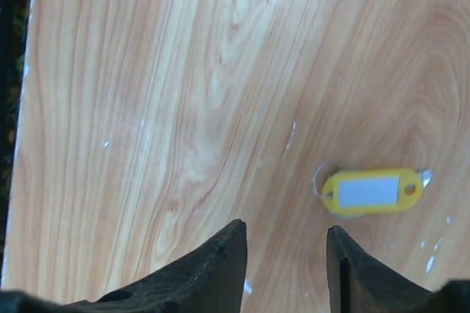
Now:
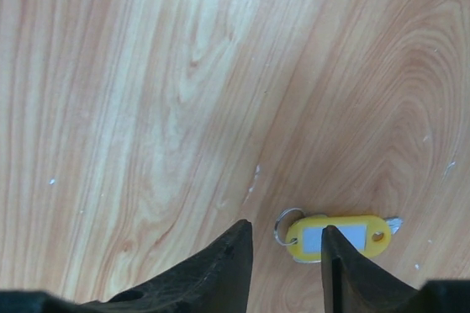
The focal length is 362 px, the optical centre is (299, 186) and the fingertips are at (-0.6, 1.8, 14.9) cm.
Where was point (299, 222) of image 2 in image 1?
[334, 177]
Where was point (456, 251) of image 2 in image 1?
out of view
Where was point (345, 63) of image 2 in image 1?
[373, 20]
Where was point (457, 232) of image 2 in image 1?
out of view
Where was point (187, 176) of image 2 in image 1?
[229, 133]
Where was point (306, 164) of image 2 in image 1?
[339, 119]
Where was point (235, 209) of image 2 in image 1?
[273, 166]
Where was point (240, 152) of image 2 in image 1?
[278, 110]
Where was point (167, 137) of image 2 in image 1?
[210, 96]
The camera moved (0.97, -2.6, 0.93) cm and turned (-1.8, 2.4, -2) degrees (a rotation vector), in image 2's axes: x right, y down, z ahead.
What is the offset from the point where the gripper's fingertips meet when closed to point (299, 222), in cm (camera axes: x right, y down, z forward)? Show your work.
Same point in image 1: (334, 177)
Lens distortion: small
Without the rotation = (334, 177) rotated by (1.8, -2.4, 2) degrees = (319, 167)
Disparity in y = 167 - 222 = -55 px
Pixels from centre = 167 - 186 = -19 px
Depth = (focal length * move down - pixels from centre * move ahead) / disparity = (362 * (-2.6) - (-19) * 0.93) / (-55) = (-941.2 - (-17.67)) / (-55) = -923.53 / (-55) = 16.8 cm
Right of the camera = (x - centre x) * depth / focal length = (299 - 299) * 16.8 / 362 = 0.0 cm
Down from the camera = (y - centre y) * depth / focal length = (222 - 186) * 16.8 / 362 = 1.7 cm
Offset = (right, down, depth) - fingertips = (0.0, 1.7, 16.8) - (-0.6, 1.8, 14.9) = (0.6, -0.1, 1.9) cm
Between the fingers? maybe
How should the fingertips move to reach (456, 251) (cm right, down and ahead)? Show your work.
Same point in image 1: out of view, so can't triangulate
Depth by eye ≈ 17.9 cm
Right of the camera = (x - centre x) * depth / focal length = (456 - 299) * 17.9 / 362 = 7.8 cm
Down from the camera = (y - centre y) * depth / focal length = (251 - 186) * 17.9 / 362 = 3.2 cm
Offset = (right, down, depth) - fingertips = (7.8, 3.2, 17.9) - (-0.6, 1.8, 14.9) = (8.4, 1.4, 3.0) cm
Between the fingers? no
